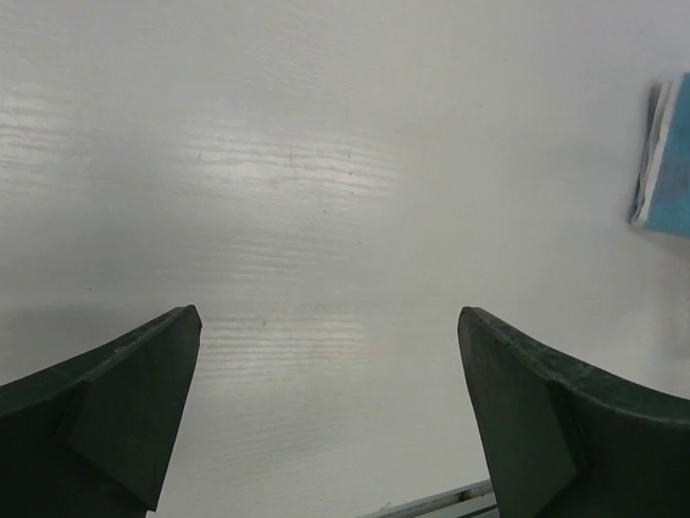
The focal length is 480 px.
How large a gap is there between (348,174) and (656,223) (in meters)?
0.285

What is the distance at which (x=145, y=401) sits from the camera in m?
0.112

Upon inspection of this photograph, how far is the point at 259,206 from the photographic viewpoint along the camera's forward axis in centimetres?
21.2

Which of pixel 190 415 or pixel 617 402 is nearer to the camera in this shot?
pixel 617 402

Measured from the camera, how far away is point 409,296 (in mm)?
264

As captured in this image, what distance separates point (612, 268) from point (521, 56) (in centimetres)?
18.7

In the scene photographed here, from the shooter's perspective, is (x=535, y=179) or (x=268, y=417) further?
(x=535, y=179)

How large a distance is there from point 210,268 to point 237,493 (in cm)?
10.6

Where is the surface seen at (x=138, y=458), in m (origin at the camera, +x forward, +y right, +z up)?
(0.108, -0.047, -0.046)

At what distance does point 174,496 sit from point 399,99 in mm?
216

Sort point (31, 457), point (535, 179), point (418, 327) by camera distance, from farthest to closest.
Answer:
point (535, 179) > point (418, 327) > point (31, 457)

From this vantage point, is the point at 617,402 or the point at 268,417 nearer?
the point at 617,402

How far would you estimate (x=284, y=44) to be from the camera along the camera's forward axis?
21.1 centimetres

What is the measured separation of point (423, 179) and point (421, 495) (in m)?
0.187

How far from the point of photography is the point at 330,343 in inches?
9.41

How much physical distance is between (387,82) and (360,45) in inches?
0.88

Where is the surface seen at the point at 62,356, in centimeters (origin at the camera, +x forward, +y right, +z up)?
(17.6, -10.5, -3.6)

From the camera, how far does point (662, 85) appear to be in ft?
1.244

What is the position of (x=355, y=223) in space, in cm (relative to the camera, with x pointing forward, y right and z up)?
(24.0, 0.5, 1.8)

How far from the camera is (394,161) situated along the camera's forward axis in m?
0.250

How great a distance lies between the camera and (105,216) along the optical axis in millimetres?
179

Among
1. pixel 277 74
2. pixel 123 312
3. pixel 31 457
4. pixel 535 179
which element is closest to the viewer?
pixel 31 457

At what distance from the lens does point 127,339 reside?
0.114 metres
